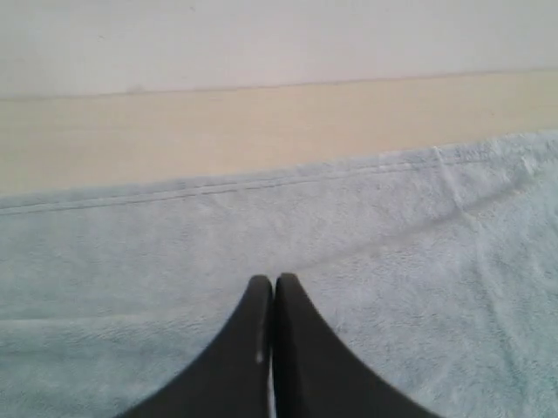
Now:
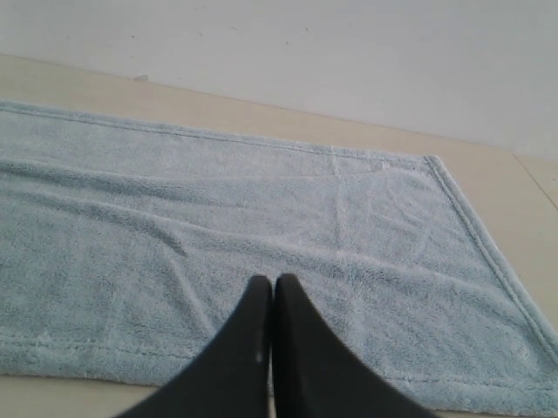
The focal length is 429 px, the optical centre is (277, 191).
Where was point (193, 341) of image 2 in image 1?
out of view
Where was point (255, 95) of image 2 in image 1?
[297, 78]
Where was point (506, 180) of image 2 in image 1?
out of view
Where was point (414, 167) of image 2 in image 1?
out of view
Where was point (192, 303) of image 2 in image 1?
out of view
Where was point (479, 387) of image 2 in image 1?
out of view
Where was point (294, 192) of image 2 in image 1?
[408, 273]
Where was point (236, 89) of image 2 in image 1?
[270, 76]
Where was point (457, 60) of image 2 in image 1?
out of view
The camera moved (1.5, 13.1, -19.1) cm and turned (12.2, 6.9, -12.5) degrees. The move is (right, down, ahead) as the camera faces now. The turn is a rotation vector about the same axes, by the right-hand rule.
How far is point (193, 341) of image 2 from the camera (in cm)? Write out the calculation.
Same point in image 1: out of view, so can't triangulate
Depth by eye ~ 30.3 cm
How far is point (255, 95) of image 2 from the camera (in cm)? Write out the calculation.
Same point in image 1: (297, 78)
Lens distortion: small
With the camera's turn undone = (297, 78) rotated by (-12.2, -6.9, 12.5) degrees = (259, 172)
Shift in y = 172 - 95 = 77 px
Pixels from centre = 172 - 191 = -19 px
Depth = (focal length * move down - pixels from centre * move ahead) / shift = (429 * 13.1 - (-19) * (-19.1)) / 77 = (5619.9 - 362.9) / 77 = 5257 / 77 = 68.3 cm
